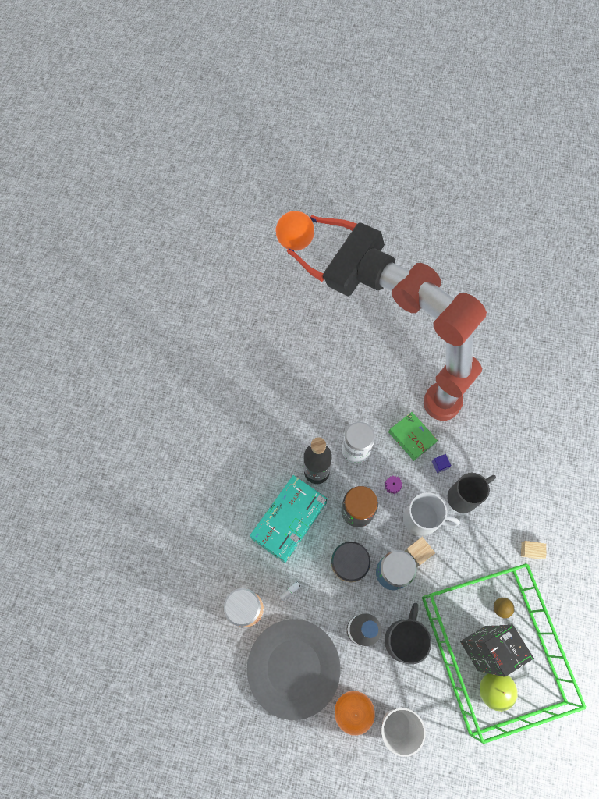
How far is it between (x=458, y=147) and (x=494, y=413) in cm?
78.4

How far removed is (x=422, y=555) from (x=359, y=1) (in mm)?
1674

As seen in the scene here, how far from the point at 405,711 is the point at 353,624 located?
219mm

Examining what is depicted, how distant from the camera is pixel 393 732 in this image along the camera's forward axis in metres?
1.338

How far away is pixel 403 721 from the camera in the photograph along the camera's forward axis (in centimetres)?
134.5

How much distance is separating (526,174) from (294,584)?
4.110 feet

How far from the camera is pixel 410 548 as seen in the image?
1421 mm

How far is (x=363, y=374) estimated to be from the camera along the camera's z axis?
160.6 cm

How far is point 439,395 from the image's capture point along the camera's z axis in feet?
4.898

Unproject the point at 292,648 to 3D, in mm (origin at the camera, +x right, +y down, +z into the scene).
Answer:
(-16, 527, 1394)

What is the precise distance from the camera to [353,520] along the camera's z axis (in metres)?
1.409

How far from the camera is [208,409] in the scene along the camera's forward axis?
158.1 centimetres

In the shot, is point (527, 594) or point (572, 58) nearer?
point (527, 594)

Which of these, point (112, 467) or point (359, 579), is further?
point (112, 467)

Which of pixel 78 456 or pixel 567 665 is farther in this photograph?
pixel 78 456

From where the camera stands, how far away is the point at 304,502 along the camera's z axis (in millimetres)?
1439

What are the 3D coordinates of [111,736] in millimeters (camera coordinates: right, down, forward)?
(-384, 689, 1345)
